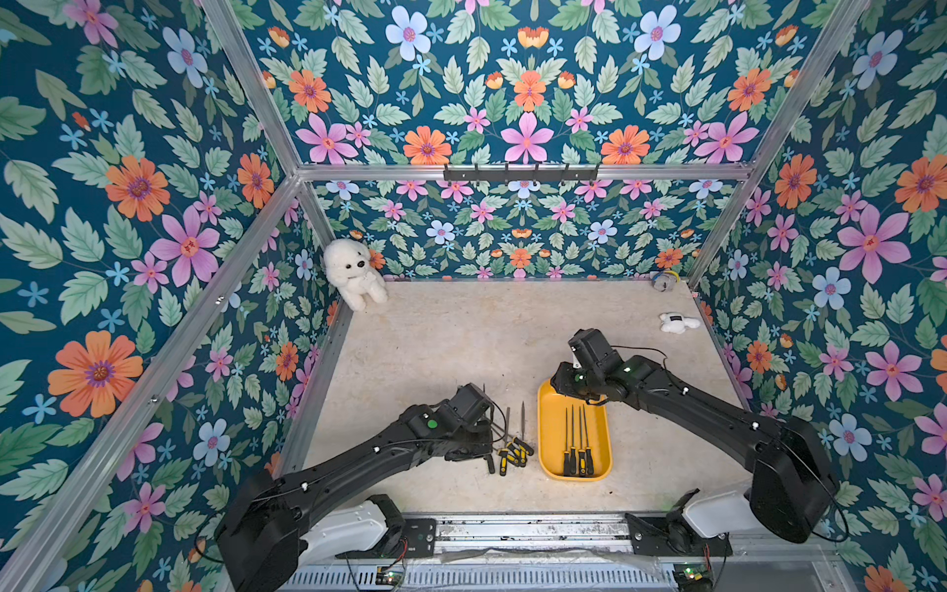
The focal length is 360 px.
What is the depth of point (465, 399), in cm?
63.0
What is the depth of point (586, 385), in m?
0.718
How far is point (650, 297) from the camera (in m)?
1.193
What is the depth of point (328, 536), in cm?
51.5
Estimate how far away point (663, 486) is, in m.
0.827
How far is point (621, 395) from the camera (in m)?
0.595
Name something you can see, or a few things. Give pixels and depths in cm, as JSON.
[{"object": "white plush bear", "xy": [356, 281], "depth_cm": 108.8}]
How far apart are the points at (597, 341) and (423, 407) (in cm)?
32.7
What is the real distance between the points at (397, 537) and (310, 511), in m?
0.299
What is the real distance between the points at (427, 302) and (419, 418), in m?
0.642
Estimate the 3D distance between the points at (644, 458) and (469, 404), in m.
0.506
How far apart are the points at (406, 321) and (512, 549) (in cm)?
67.8
